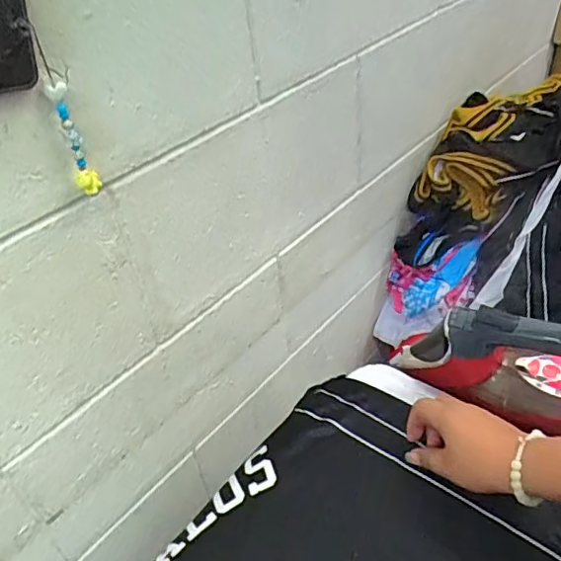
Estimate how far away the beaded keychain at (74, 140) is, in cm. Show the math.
Edge pixels: (52, 82), (93, 195)
True size ~ 9.9 cm
Apparent size = sqrt((93 - 52)**2 + (195 - 82)**2) = 120 px
Focal length ~ 550 px
Depth = focal length * true size / apparent size = 550 * 9.9 / 120 = 45.4 cm
